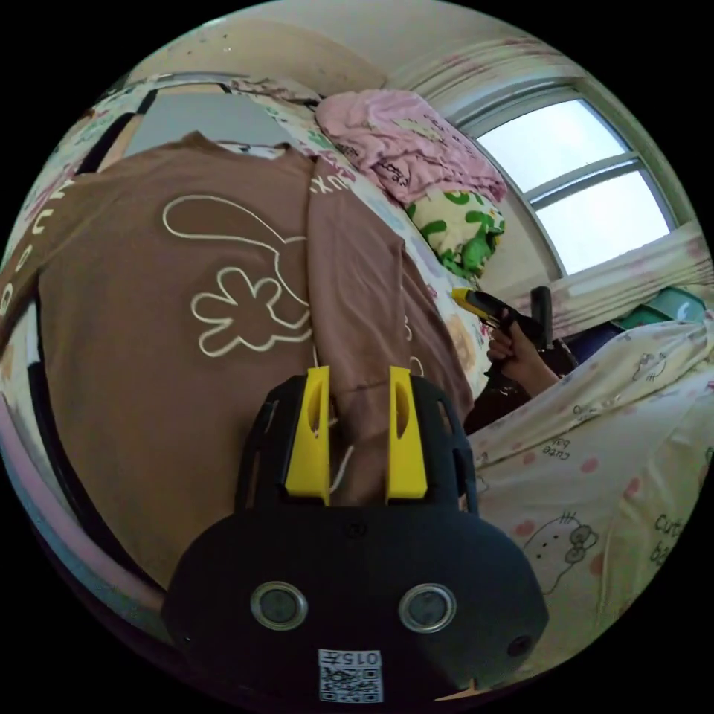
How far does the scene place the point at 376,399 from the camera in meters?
0.23

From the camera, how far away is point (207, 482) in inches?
4.29

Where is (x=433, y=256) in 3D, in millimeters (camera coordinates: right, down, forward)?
(254, -371, 634)

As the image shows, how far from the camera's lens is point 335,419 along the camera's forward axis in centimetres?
19.1

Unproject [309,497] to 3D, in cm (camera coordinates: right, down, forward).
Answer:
(-1.7, 4.4, 6.0)

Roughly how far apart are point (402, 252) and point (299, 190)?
0.793 feet

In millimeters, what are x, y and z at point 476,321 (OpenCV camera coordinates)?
(458, -168, 732)

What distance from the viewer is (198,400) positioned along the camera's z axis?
0.12 m

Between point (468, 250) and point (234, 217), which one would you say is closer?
point (234, 217)

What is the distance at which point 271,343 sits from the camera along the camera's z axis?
0.571 feet

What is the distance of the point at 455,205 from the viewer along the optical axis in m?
0.57

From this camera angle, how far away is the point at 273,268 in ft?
0.64

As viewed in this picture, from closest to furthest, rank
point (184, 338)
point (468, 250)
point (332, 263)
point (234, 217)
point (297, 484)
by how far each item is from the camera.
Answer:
1. point (297, 484)
2. point (184, 338)
3. point (234, 217)
4. point (332, 263)
5. point (468, 250)

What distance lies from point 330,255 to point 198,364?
21.2 centimetres

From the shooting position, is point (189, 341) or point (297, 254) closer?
point (189, 341)

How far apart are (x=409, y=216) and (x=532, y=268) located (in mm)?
854

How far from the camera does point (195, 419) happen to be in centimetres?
11.7

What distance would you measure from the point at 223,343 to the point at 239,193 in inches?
8.47

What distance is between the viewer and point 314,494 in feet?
0.20

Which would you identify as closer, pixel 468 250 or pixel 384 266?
pixel 384 266

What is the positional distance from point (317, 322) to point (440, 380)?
10.21 inches

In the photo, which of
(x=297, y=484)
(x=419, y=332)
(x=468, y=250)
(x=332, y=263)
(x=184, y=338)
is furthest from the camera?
(x=468, y=250)

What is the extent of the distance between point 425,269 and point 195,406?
58.0 centimetres
